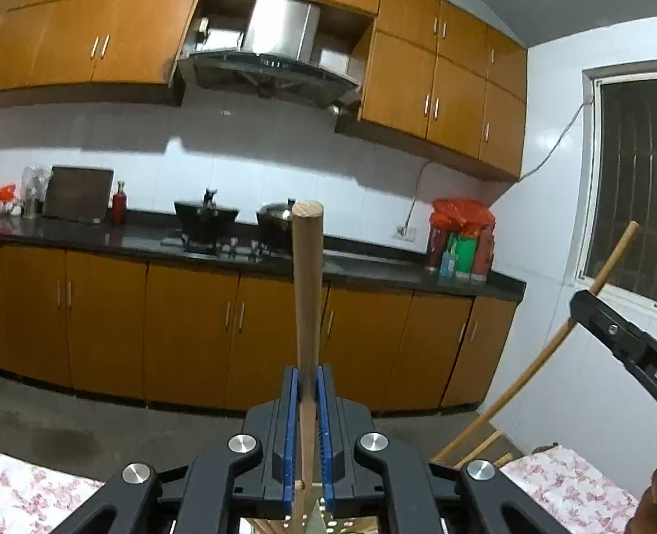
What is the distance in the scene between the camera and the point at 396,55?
1551mm

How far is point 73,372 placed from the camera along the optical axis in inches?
47.83

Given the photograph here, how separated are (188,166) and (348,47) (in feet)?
3.962

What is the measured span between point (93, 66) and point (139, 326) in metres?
1.270

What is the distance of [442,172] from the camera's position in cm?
216.7

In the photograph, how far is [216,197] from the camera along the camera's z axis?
1.805 metres

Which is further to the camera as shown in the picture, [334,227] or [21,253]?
[334,227]

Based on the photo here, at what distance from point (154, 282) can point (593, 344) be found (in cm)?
202.9

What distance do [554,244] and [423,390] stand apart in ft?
3.618

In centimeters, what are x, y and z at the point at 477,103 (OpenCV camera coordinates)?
(88.4, -96.8, 173.2)

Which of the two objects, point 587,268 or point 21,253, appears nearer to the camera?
point 21,253

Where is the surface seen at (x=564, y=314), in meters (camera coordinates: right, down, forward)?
(1.253, 0.229, 1.502)

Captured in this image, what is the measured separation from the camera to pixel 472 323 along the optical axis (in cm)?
174.3

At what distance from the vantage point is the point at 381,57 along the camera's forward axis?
153.5cm

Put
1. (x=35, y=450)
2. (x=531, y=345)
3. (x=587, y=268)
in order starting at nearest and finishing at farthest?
(x=35, y=450), (x=587, y=268), (x=531, y=345)

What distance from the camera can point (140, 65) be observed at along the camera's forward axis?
1.219 metres

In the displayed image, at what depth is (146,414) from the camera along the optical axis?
1330mm

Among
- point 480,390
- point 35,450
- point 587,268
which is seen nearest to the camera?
point 35,450

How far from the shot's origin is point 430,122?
167.7cm

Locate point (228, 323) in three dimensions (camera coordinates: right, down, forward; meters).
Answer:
(-0.416, 0.233, 1.381)

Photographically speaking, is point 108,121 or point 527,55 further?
point 527,55

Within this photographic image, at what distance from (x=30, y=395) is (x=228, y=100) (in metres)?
1.881

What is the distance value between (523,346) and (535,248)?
0.573 metres
